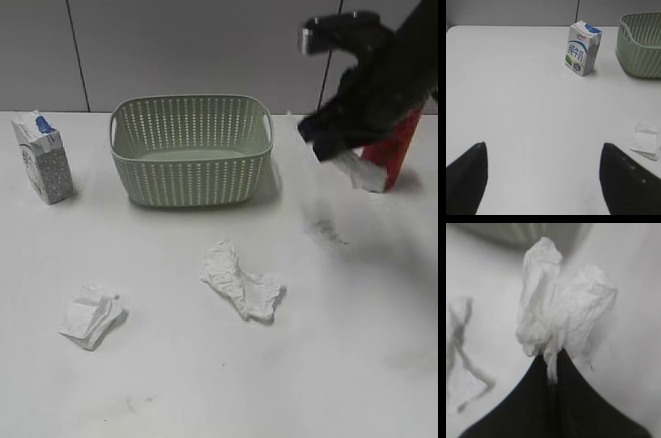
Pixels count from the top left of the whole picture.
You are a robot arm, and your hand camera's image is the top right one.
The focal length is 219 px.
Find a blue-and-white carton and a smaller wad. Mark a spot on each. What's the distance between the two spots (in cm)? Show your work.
Blue-and-white carton: pixel (582, 48), depth ≈ 47.6 cm
Smaller wad: pixel (648, 141), depth ≈ 38.4 cm
Gap across the image ≈ 20.8 cm
Depth gap = 47.6 − 38.4 = 9.2 cm
Distance = √(gap across the image² + depth gap²) = √(20.8² + 9.2²) = 22.7 cm
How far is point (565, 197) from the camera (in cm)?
33.7
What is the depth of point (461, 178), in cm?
8.6
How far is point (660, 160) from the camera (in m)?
0.38
